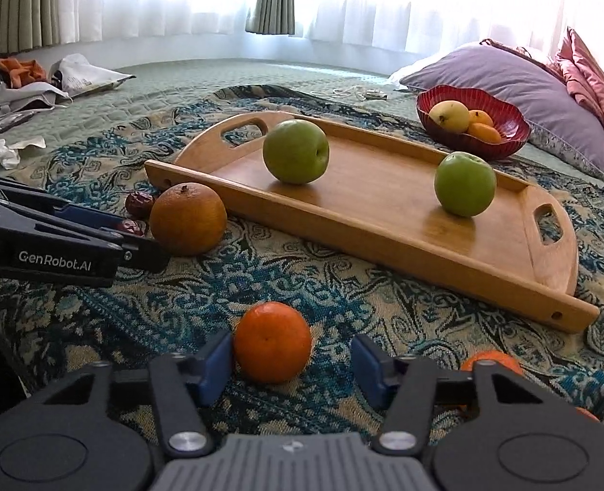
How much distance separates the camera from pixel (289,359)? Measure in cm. ~14.3 cm
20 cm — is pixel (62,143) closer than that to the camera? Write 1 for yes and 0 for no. 0
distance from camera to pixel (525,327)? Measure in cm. ~19.9 cm
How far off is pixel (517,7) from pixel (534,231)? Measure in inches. ~60.0 in
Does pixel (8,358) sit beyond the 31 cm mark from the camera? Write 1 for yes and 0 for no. 0
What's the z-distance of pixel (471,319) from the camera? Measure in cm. ~20.3 cm
